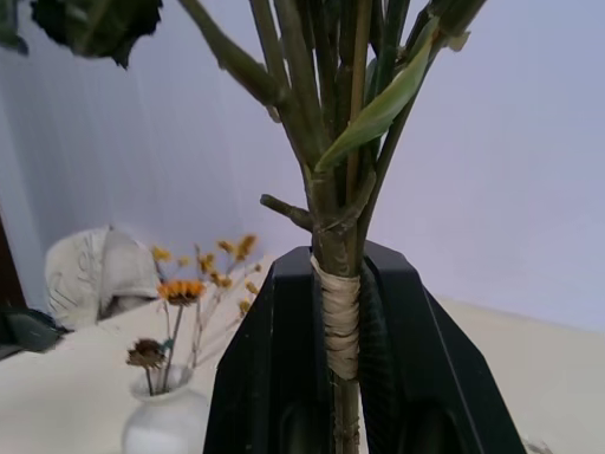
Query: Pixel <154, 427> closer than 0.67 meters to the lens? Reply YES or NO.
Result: YES
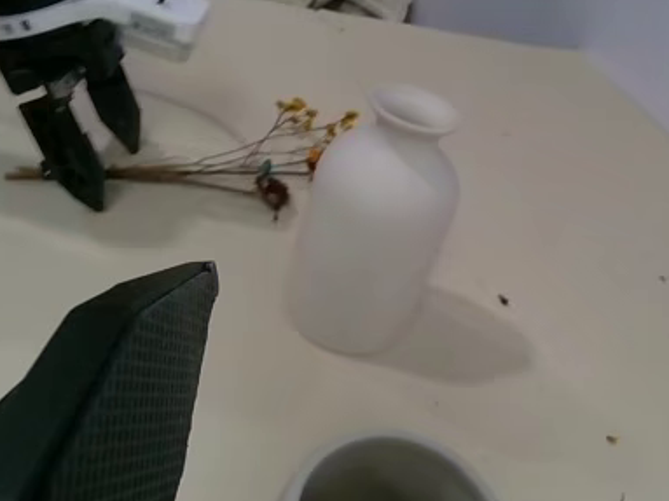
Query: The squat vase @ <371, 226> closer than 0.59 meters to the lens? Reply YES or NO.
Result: YES
